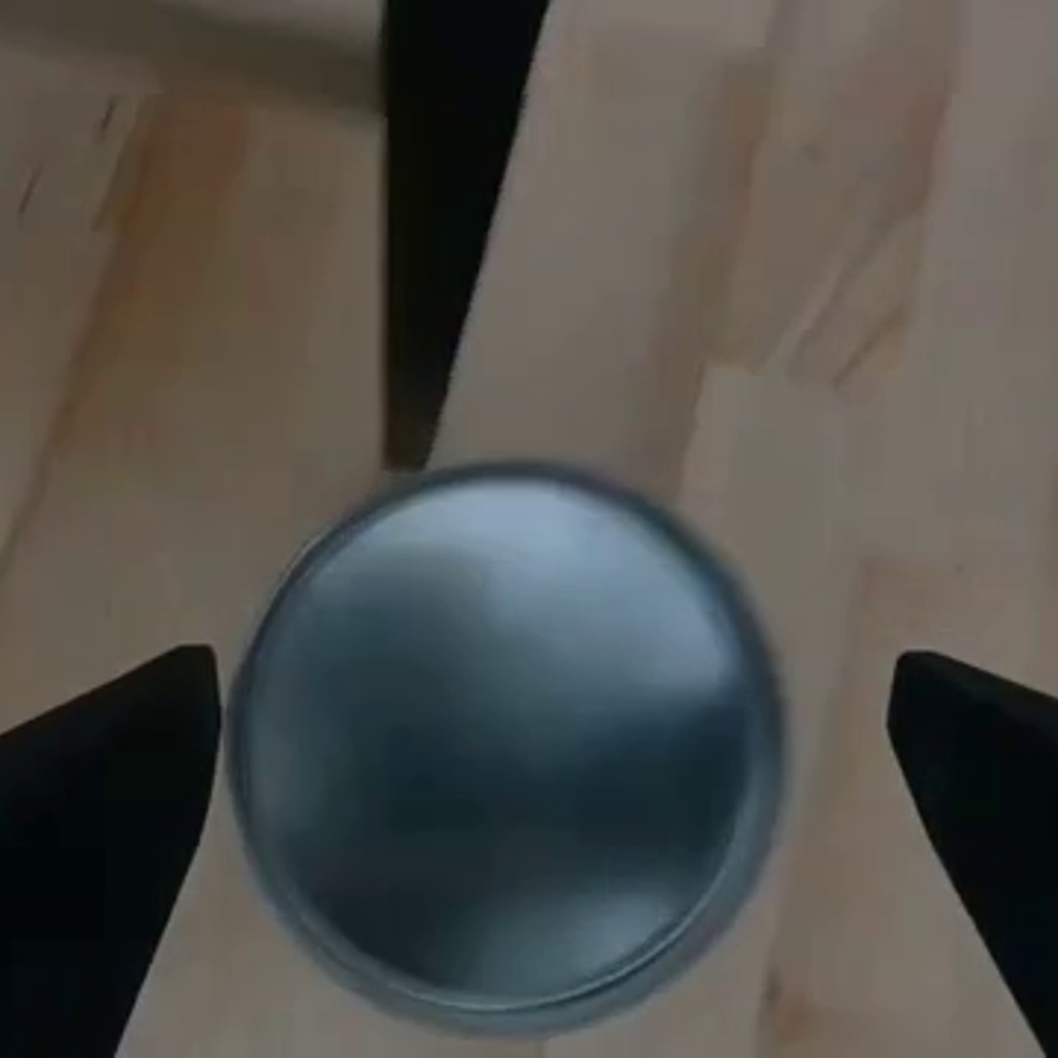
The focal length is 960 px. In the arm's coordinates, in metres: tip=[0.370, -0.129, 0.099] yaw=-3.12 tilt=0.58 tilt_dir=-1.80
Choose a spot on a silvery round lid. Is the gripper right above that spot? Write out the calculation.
Silvery round lid: pixel (504, 721)
Going straight down, the gripper lands at: (559, 706)
Gap right in the image ~ -0.007 m
Gap up in the image ~ -0.002 m
Image right, in the arm's axes = (cos(yaw), sin(yaw)) = (cos(-3.12), sin(-3.12)) = (-1.000, -0.022)
Image up, in the arm's axes = (-sin(yaw), cos(yaw)) = (0.022, -1.000)
Move = gap right * image right + gap up * image up = -0.007 * (-1.000, -0.022) + (-0.002) * (0.022, -1.000) = (0.007, 0.002) m
Goal = tip + move = (0.370, -0.129) + (0.007, 0.002) = (0.377, -0.127) m
Distance to move = sqrt(0.007**2 + 0.002**2) = 0.007 m
Lined up (within 0.02 m)? 0.007 < 0.02, so yes
